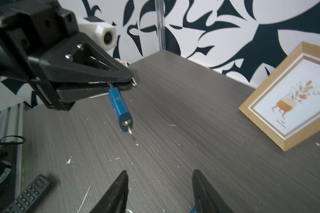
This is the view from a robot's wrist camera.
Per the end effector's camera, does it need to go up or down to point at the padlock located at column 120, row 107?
To face the padlock located at column 120, row 107 head-on, the arm should shift in its camera frame up.
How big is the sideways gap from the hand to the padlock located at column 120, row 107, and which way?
The TCP must translate sideways to align with the padlock located at column 120, row 107, by 38 millimetres to the left.
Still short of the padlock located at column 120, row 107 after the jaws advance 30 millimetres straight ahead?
Yep
